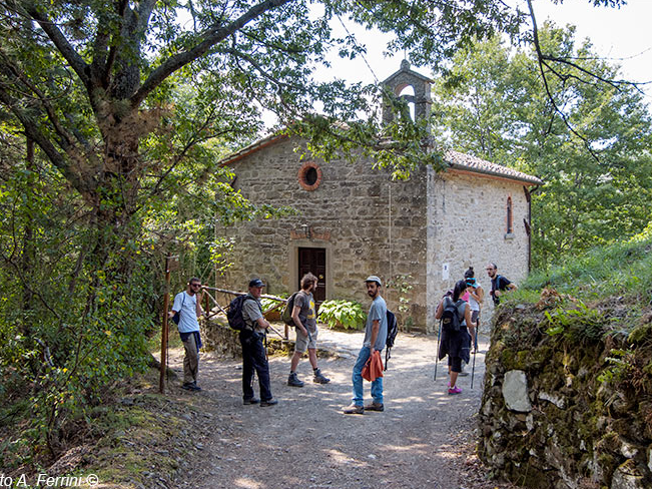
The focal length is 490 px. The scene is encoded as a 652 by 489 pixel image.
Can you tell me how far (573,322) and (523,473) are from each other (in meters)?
1.32

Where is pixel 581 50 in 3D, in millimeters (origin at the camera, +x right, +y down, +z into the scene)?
(11724, -8895, 22024)

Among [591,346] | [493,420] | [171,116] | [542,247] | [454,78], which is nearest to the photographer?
[591,346]

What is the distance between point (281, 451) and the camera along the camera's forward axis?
501cm

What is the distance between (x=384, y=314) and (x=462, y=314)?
137 centimetres

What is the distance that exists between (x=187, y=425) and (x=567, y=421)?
3895mm

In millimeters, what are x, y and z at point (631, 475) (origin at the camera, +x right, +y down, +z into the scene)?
(1918, 1449, 2993)

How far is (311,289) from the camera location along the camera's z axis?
23.5 ft

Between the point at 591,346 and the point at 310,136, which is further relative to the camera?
the point at 310,136

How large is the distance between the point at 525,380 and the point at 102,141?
206 inches

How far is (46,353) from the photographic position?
467cm

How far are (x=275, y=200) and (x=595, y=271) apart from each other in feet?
31.5

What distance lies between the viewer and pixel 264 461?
476 centimetres

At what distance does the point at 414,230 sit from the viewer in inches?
446

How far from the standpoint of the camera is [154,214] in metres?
6.59

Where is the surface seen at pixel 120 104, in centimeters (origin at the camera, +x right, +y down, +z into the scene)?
(-230, -157, 559)

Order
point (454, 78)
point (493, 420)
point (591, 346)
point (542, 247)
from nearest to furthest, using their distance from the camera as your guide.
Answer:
1. point (591, 346)
2. point (493, 420)
3. point (454, 78)
4. point (542, 247)

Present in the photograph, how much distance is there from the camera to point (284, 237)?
1323 cm

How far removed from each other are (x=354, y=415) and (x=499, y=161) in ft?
66.4

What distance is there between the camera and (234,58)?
748cm

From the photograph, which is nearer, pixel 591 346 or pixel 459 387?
pixel 591 346

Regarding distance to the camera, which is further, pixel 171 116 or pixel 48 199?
pixel 171 116

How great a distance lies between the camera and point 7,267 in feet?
14.0
